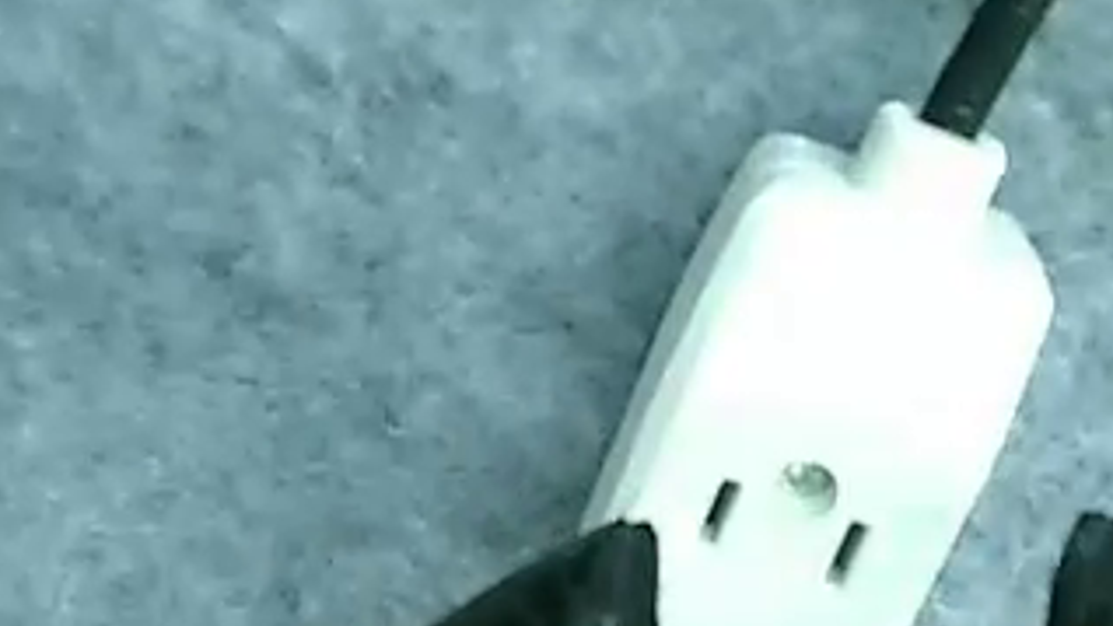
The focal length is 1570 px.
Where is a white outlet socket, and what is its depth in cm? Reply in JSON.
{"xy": [834, 368], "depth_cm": 13.1}
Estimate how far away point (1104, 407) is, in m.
0.154
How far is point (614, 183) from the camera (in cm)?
14.4
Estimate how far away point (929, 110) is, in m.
0.133
